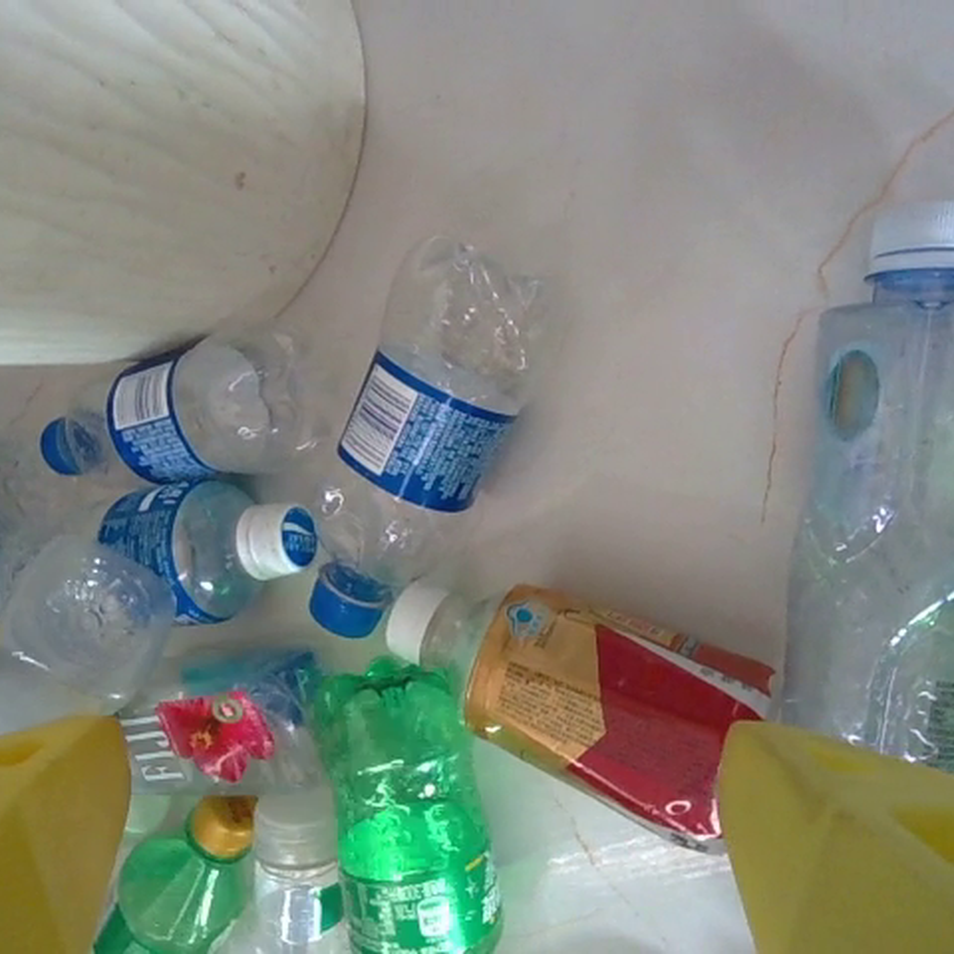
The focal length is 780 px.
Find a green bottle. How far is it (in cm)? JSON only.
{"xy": [420, 875], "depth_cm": 28.2}
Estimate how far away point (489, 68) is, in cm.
30.5
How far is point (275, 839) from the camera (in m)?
0.325
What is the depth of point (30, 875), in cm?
7.3
